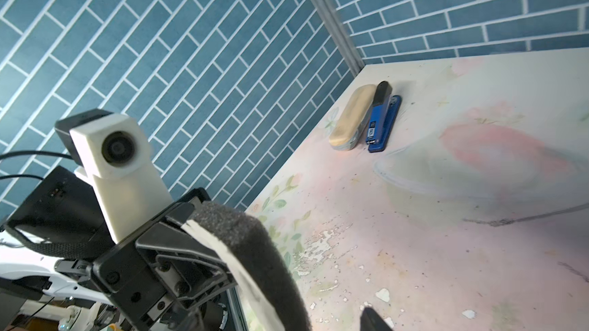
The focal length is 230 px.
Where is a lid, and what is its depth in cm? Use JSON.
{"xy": [355, 111], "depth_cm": 55.3}
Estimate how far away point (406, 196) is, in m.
0.404
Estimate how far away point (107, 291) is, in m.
0.147
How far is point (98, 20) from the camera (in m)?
0.511
